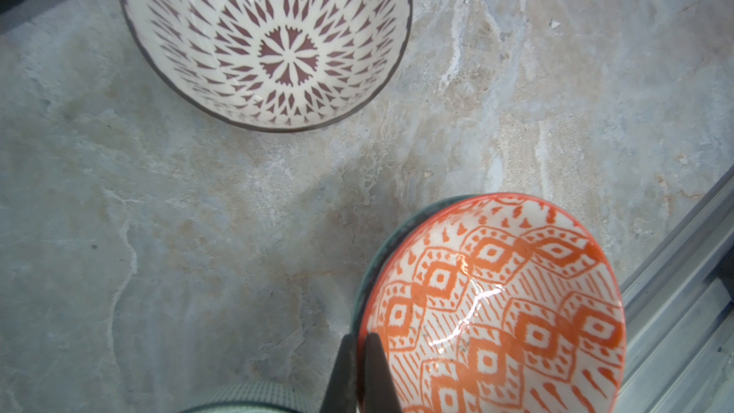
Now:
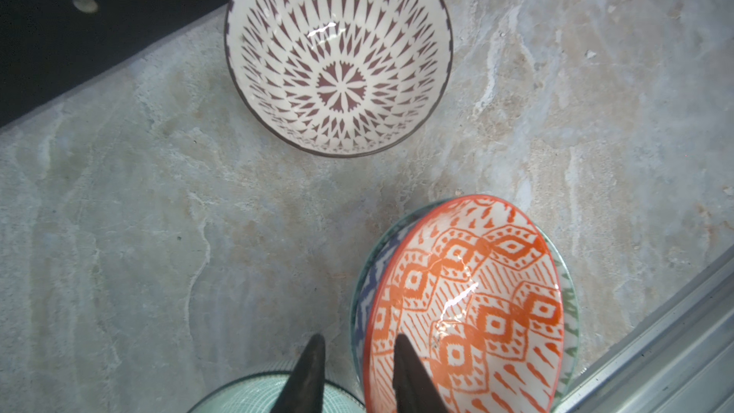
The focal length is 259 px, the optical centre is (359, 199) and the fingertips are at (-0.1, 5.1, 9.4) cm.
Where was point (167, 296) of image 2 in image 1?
[82, 320]
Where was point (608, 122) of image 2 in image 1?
[574, 95]
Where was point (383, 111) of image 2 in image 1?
[339, 83]
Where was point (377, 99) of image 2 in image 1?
[332, 70]
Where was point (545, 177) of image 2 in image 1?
[515, 153]
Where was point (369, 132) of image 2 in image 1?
[323, 107]
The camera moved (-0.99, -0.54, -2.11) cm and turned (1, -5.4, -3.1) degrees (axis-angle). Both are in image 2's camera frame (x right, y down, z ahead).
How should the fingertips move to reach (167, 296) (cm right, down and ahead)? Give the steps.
Match in image 1: (82, 320)
Lens distortion: small
Without the rotation = (82, 320) rotated by (-1, 5.4, 3.1) degrees = (122, 301)
Shift in x = 122 − 167 = -45 px
Pixels from centre = 122 − 359 = -237 px
Depth = (focal length × move right − pixels from centre × move ahead) / shift = (259 × (-0.99) − (-237) × (-2.11)) / (-45) = (-256.41 − 500.07) / (-45) = -756.48 / (-45) = 16.8 cm
Right of the camera ≈ -12.5 cm
Down from the camera ≈ 5.9 cm
Offset = (right, down, depth) − fingertips = (-12.5, 5.9, 16.8) − (-0.1, 5.1, 9.4) = (-12.4, 0.8, 7.4) cm
Between the fingers? no
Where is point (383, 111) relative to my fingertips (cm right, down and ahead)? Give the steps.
Match in image 1: (339, 83)
Lens distortion: small
Without the rotation = (339, 83) rotated by (-1, 5.4, 3.1) degrees = (370, 88)
Shift in y = 88 − 111 = -23 px
Pixels from centre = 88 − 199 = -111 px
Depth = (focal length × move down − pixels from centre × move ahead) / shift = (259 × (-0.54) − (-111) × (-2.11)) / (-23) = (-139.86 − 234.21) / (-23) = -374.07 / (-23) = 16.3 cm
Right of the camera ≈ 1.5 cm
Down from the camera ≈ -5.2 cm
Offset = (right, down, depth) − fingertips = (1.5, -5.2, 16.3) − (-0.1, 5.1, 9.4) = (1.6, -10.3, 6.9) cm
Between the fingers? no
